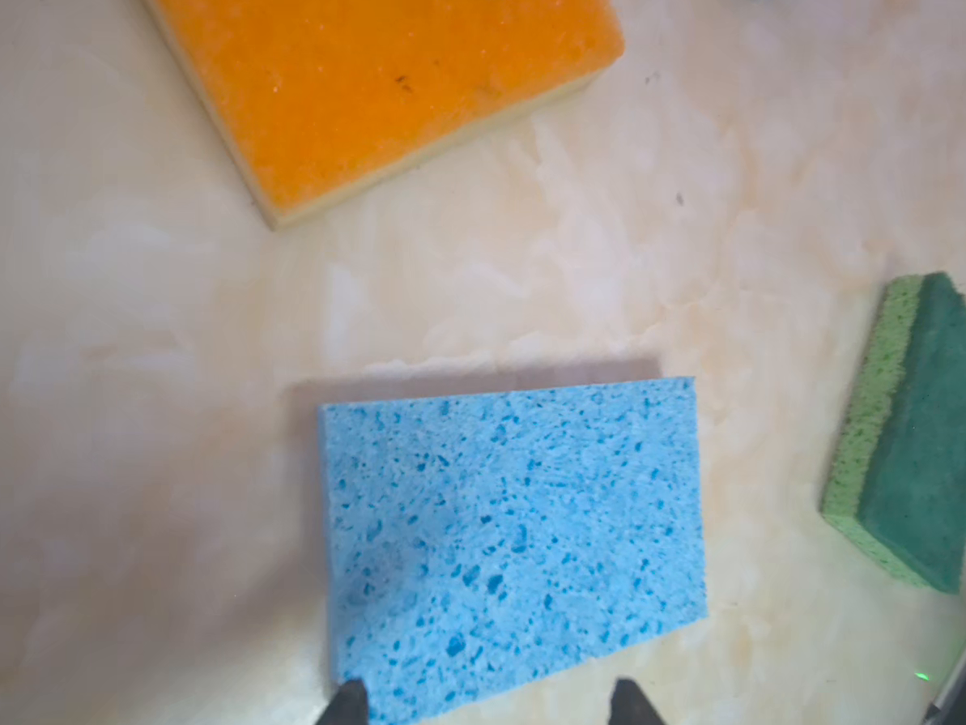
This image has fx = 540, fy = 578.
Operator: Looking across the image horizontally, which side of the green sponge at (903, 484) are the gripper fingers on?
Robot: Left.
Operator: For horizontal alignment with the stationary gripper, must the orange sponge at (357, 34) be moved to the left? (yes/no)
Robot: No.
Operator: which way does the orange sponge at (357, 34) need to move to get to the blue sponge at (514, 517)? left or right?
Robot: Right.
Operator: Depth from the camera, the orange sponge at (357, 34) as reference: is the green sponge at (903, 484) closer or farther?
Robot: Farther.
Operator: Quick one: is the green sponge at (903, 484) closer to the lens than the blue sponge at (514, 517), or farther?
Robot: Farther.
